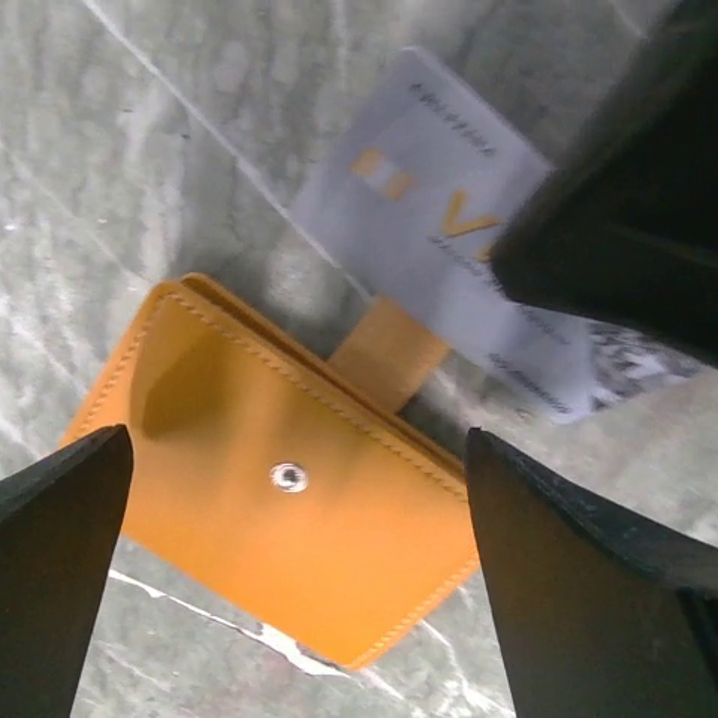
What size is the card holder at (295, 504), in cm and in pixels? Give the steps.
Physical size: about 10.4 cm
Edge pixels: (107, 362), (439, 601)
Size in pixels = sqrt((439 - 107)^2 + (601 - 362)^2) = 409 px
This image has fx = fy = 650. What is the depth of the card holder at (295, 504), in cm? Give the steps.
Distance from the camera = focal length * physical size / size in pixels = 650 * 10.4 / 409 = 16.5 cm
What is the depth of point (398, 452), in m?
0.154
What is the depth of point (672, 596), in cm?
6.1
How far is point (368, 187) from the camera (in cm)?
14.1
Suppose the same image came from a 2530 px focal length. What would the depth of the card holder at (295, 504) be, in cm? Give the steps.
Distance from the camera = focal length * physical size / size in pixels = 2530 * 10.4 / 409 = 64.3 cm
